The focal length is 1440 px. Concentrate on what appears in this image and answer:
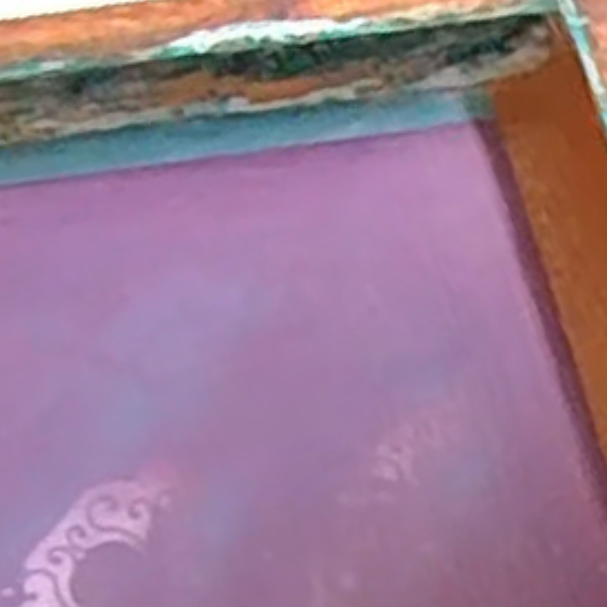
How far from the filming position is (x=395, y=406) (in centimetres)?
44.0

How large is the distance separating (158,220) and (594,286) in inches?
5.60

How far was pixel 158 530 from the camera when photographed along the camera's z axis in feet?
1.381

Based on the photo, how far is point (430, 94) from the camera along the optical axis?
1.636ft

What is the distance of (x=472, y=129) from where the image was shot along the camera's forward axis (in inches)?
19.47

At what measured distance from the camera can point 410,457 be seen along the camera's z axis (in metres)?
0.432

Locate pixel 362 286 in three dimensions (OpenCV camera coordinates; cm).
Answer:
(1.9, -0.6, 46.3)

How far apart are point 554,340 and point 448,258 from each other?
4.4cm

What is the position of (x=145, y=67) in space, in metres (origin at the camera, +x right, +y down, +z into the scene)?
(-0.053, -0.079, 0.473)

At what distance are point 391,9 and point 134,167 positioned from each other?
103mm

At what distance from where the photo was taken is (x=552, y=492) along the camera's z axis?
1.394 ft

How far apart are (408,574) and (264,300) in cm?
9.9

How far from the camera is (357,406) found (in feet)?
1.445

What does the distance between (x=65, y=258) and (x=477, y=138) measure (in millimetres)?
146

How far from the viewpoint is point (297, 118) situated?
1.640ft

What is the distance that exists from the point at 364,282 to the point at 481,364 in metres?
0.046

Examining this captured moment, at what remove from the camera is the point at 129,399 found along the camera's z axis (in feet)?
1.447

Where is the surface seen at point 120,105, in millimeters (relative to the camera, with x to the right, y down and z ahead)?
(-62, -67, 483)

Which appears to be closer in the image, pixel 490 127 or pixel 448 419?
pixel 448 419

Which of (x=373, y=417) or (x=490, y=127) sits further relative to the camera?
(x=490, y=127)
